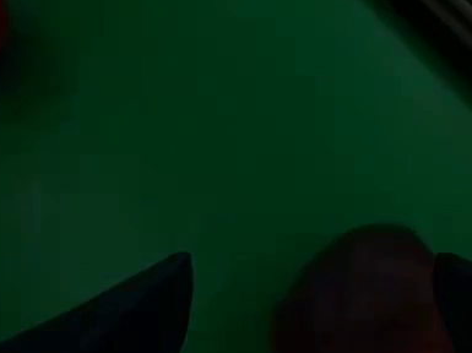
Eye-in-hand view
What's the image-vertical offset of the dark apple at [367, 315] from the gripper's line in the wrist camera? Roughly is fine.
Nudge it 0.03 m down.
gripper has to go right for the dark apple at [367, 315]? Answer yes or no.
Yes.
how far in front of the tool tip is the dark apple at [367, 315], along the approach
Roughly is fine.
0.02 m from the fingertips.
